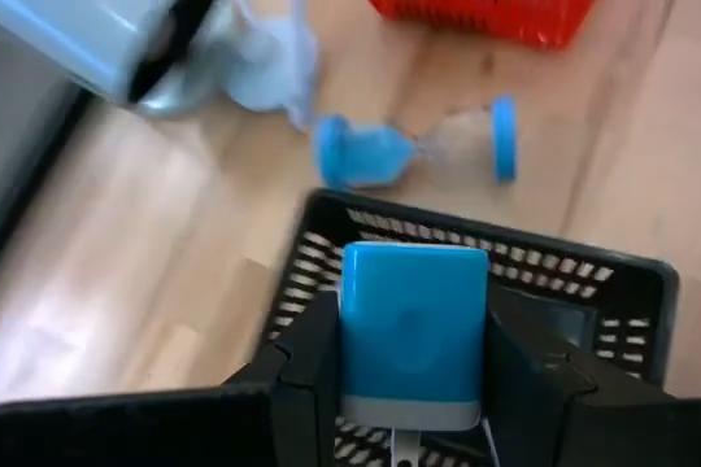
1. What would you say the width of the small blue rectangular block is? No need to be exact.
Something like 3 centimeters.
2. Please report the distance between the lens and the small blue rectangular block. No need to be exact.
Maybe 8 centimeters.
